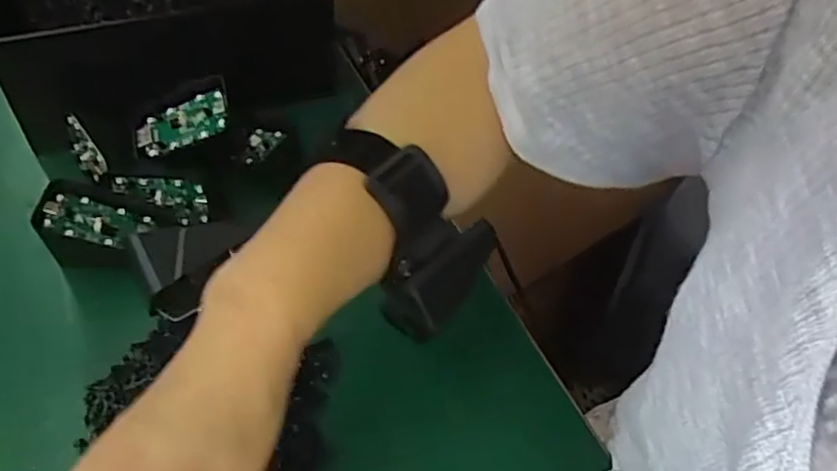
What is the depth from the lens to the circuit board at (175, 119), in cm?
42.5
